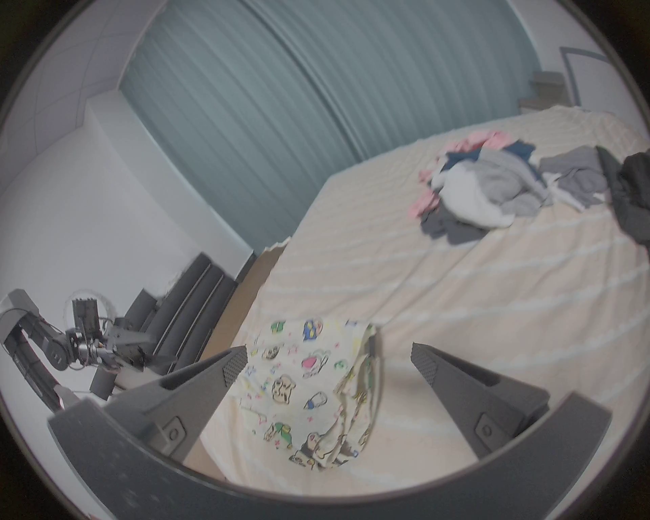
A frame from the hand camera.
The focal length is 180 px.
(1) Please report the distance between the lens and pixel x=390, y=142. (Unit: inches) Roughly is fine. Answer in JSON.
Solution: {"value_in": 41}
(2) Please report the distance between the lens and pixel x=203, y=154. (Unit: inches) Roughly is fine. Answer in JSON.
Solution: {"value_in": 50}
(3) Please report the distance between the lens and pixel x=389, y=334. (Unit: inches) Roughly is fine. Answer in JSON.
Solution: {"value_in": 10}
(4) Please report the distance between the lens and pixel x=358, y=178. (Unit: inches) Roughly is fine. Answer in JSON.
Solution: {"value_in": 34}
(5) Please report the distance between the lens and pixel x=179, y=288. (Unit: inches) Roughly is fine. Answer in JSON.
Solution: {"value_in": 51}
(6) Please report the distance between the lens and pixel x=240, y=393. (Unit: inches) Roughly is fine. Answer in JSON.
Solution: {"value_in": 10}
